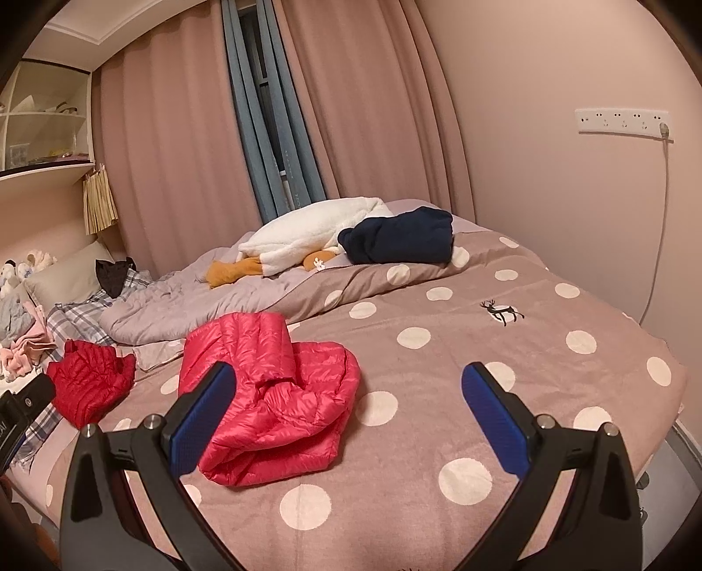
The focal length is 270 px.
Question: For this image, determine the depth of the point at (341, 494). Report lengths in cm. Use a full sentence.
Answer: The point at (341, 494) has a depth from the camera of 25.2 cm.

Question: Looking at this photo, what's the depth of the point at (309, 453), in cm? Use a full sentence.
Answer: Seen from the camera, the point at (309, 453) lies at a depth of 28.2 cm.

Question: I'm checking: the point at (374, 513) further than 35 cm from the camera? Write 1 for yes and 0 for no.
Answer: 0

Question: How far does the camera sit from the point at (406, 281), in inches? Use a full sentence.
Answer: Looking through the camera, the point at (406, 281) is about 27.6 in away.

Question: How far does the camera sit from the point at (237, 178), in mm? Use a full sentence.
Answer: The camera is separated from the point at (237, 178) by 1300 mm.

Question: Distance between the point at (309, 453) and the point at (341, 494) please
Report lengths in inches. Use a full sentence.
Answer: Taking depth into account, the point at (309, 453) and the point at (341, 494) are 2.5 in apart.

